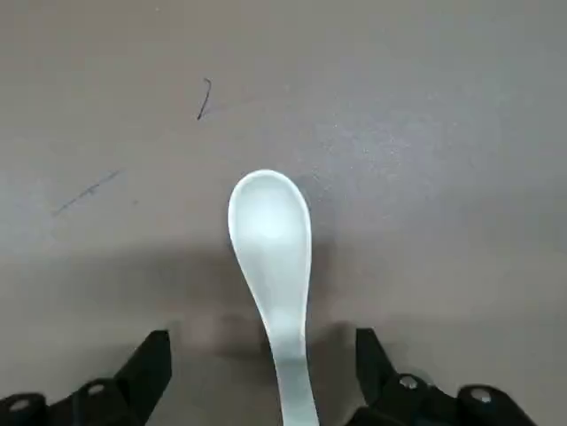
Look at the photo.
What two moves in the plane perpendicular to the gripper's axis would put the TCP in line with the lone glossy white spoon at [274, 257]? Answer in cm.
Right by 0.4 cm and up by 3.4 cm
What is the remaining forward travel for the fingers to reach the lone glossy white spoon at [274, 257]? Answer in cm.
0.8 cm
